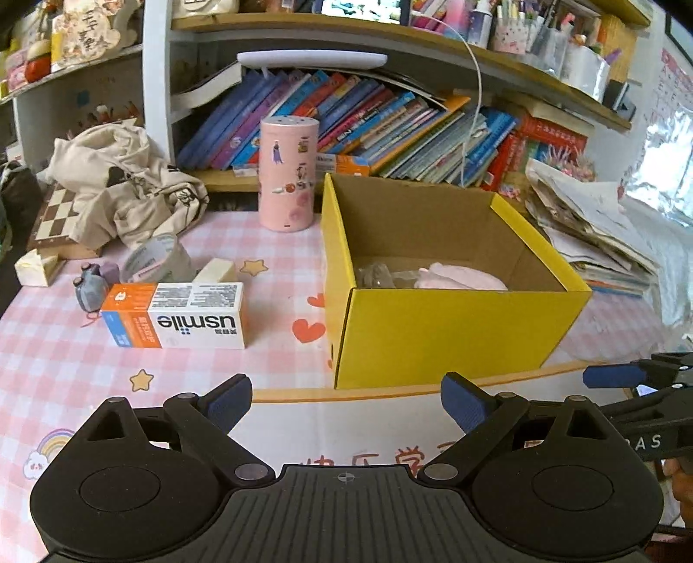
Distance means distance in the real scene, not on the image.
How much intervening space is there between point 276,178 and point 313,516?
1.424 ft

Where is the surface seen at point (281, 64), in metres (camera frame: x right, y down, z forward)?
(-0.101, -0.355, 0.389)

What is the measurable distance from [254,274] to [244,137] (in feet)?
0.970

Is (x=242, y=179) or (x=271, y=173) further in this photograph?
(x=242, y=179)

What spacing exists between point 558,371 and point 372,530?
38.2 centimetres

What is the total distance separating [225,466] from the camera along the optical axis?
6.2 centimetres

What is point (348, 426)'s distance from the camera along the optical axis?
0.260 meters

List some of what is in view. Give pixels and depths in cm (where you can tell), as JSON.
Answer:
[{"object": "crumpled cream cloth", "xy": [126, 186], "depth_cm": 36.9}, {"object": "pink cylinder", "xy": [288, 173], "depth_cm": 41.6}, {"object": "pale eraser block", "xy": [215, 271], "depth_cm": 32.7}, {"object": "yellow box", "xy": [455, 329], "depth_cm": 24.8}, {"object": "bookshelf", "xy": [390, 126], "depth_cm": 53.2}, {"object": "pink checked tablecloth", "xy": [56, 347]}]

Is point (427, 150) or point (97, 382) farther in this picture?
point (427, 150)

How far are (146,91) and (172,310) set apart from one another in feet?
1.226

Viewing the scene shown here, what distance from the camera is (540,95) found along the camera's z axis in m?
0.510

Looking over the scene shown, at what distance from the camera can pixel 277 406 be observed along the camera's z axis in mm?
266

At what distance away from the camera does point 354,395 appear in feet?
0.927

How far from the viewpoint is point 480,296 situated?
22.5 cm

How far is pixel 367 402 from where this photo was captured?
0.919ft

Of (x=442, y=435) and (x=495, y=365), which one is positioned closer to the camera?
(x=442, y=435)

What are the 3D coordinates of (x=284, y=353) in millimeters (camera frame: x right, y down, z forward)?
(-62, 53, 310)

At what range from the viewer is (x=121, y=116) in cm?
50.3
